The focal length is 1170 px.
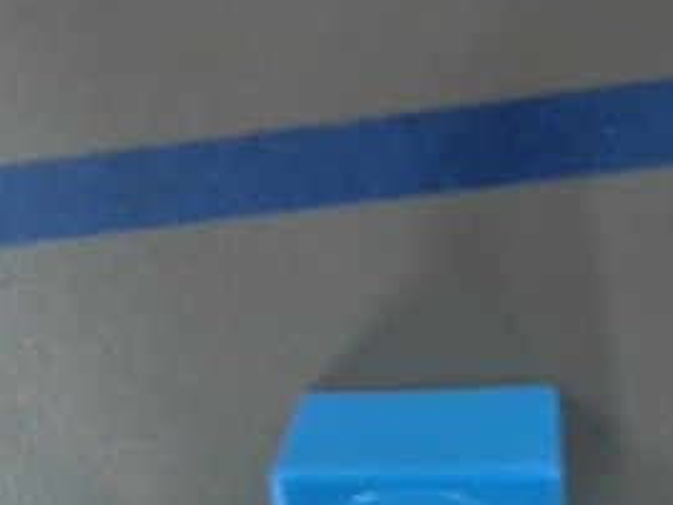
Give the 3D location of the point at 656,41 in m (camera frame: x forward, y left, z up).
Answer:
(0.126, -0.035, 0.023)

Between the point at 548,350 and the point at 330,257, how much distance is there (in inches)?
1.14

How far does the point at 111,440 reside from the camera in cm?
15.6

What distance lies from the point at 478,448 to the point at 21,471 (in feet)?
0.211

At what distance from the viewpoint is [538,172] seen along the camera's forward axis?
134 millimetres

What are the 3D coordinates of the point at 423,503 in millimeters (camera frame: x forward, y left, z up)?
(129, -9, -27)

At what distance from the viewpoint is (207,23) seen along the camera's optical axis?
13.2 cm

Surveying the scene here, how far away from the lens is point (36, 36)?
0.136 m

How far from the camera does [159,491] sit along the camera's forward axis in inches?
6.22

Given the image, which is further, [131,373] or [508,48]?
[131,373]

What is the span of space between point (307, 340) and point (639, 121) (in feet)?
0.159

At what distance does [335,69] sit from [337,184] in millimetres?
14

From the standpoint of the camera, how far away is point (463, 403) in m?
0.143

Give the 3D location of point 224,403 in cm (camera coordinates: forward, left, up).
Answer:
(15.2, 1.4, -1.9)

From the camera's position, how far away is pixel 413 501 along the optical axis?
5.10 inches

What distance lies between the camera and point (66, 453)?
0.516ft

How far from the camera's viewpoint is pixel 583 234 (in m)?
0.136

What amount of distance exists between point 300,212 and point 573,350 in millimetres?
37

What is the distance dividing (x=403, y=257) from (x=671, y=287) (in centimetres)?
3.2

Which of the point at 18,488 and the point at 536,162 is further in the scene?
the point at 18,488

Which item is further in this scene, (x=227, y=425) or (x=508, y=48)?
(x=227, y=425)
